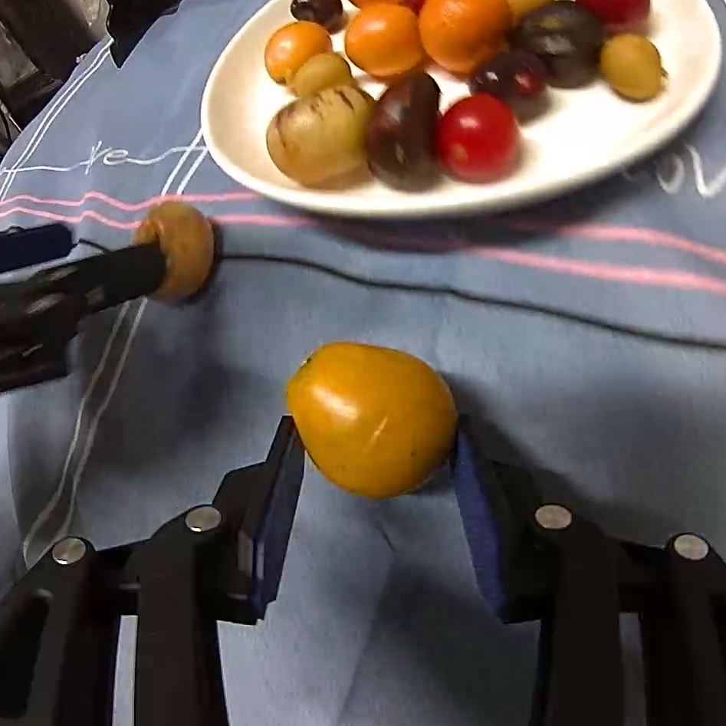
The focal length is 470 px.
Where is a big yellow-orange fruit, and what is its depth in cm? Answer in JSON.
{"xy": [376, 416], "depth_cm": 10.1}
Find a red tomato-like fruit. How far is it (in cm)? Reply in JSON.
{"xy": [477, 133], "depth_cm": 14.5}
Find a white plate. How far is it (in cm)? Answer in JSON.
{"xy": [588, 133], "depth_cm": 15.8}
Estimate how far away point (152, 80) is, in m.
0.333
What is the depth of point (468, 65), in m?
0.183
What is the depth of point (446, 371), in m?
0.146
